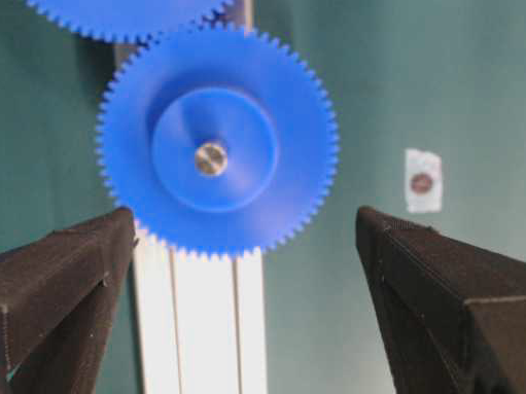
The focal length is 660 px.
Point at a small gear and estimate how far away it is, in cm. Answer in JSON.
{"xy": [218, 147], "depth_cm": 24.7}
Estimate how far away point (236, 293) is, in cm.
32.4
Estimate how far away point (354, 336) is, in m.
0.351
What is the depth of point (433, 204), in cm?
33.3
